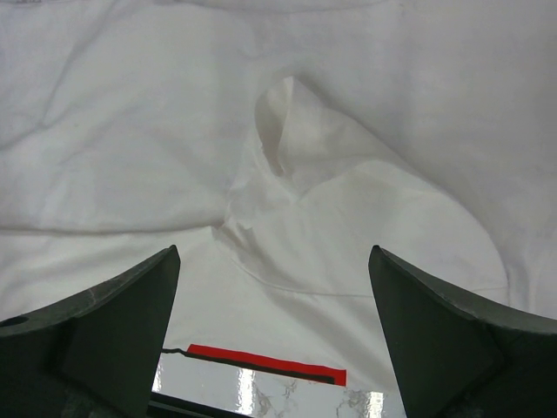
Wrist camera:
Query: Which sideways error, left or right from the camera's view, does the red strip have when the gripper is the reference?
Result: Left.
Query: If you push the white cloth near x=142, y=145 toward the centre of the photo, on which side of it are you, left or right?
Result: Left.
